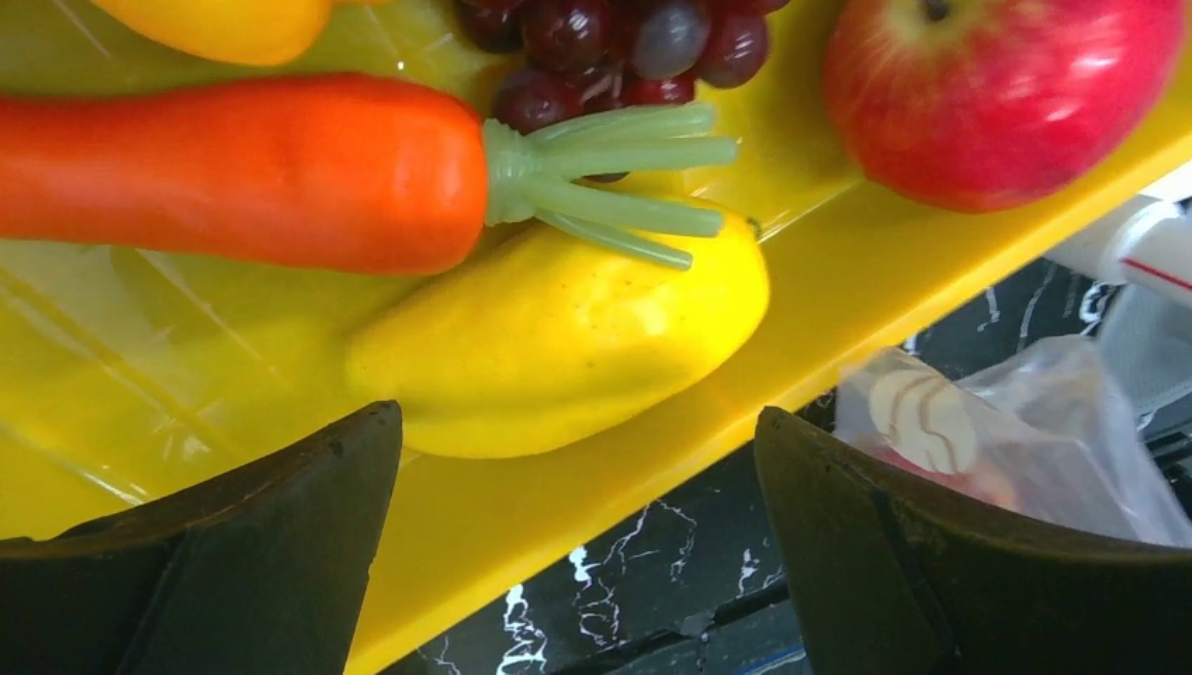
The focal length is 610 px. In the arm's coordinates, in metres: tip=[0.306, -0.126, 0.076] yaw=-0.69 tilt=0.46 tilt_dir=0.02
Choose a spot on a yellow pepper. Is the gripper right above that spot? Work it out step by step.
Yellow pepper: pixel (562, 331)
Going straight down, the gripper lands at: (565, 397)
Gap right in the picture ≈ 0.001 m
Gap up in the picture ≈ 0.018 m
Picture right, in the arm's axes = (cos(yaw), sin(yaw)) = (cos(-0.69), sin(-0.69)) = (0.771, -0.637)
Picture up, in the arm's axes = (-sin(yaw), cos(yaw)) = (0.637, 0.771)
Move = gap right · picture right + gap up · picture up = 0.001 · (0.771, -0.637) + 0.018 · (0.637, 0.771) = (0.012, 0.013) m
Goal = tip + move = (0.306, -0.126) + (0.012, 0.013) = (0.318, -0.113) m
Distance to move = √(0.012² + 0.013²) = 0.018 m
Lined up (within 0.02 m)? 0.018 < 0.02, so yes
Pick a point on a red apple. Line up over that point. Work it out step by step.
Red apple: pixel (998, 92)
Going straight down, the gripper lands at: (565, 397)
Gap right in the picture ≈ 0.098 m
Gap up in the picture ≈ 0.070 m
Picture right, in the arm's axes = (cos(yaw), sin(yaw)) = (cos(-0.69), sin(-0.69)) = (0.771, -0.637)
Picture up, in the arm's axes = (-sin(yaw), cos(yaw)) = (0.637, 0.771)
Move = gap right · picture right + gap up · picture up = 0.098 · (0.771, -0.637) + 0.070 · (0.637, 0.771) = (0.120, -0.008) m
Goal = tip + move = (0.306, -0.126) + (0.120, -0.008) = (0.426, -0.134) m
Distance to move = √(0.120² + (-0.008)²) = 0.120 m
Lined up to begin with (within 0.02 m)? 0.120 ≥ 0.02, so no
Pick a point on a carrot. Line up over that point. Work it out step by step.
Carrot: pixel (239, 169)
Going straight down, the gripper lands at: (565, 397)
Gap right in the picture ≈ -0.059 m
Gap up in the picture ≈ 0.063 m
Picture right, in the arm's axes = (cos(yaw), sin(yaw)) = (cos(-0.69), sin(-0.69)) = (0.771, -0.637)
Picture up, in the arm's axes = (-sin(yaw), cos(yaw)) = (0.637, 0.771)
Move = gap right · picture right + gap up · picture up = -0.059 · (0.771, -0.637) + 0.063 · (0.637, 0.771) = (-0.005, 0.086) m
Goal = tip + move = (0.306, -0.126) + (-0.005, 0.086) = (0.301, -0.040) m
Distance to move = √((-0.005)² + 0.086²) = 0.086 m
Lined up to begin with (within 0.02 m)? 0.086 ≥ 0.02, so no
